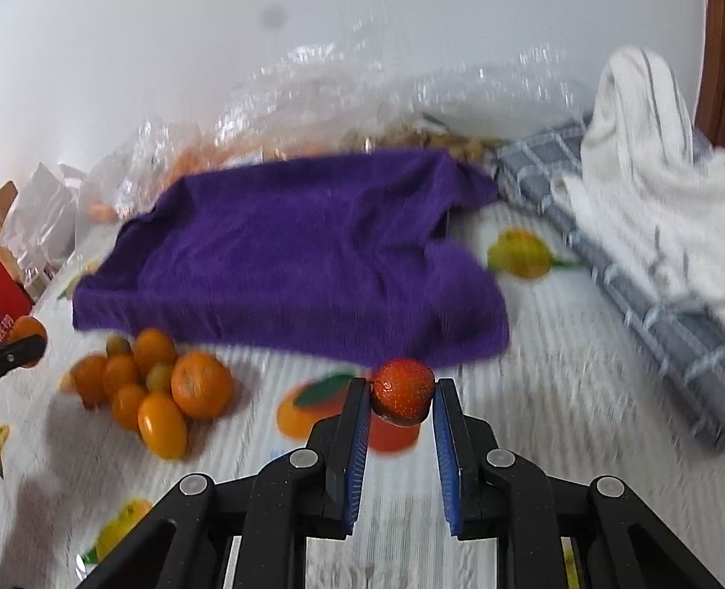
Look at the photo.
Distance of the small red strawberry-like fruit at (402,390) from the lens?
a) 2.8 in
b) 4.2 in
b) 4.2 in
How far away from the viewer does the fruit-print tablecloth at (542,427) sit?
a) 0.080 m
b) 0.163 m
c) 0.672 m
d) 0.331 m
b) 0.163 m
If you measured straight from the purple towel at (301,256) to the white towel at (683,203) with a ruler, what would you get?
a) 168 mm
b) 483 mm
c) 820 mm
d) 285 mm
d) 285 mm
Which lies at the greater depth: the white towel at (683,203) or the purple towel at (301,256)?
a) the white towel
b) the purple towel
b) the purple towel
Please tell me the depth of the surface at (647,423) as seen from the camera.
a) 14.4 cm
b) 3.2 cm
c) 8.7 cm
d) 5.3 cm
a) 14.4 cm
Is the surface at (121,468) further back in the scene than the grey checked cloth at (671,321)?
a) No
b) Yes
b) Yes
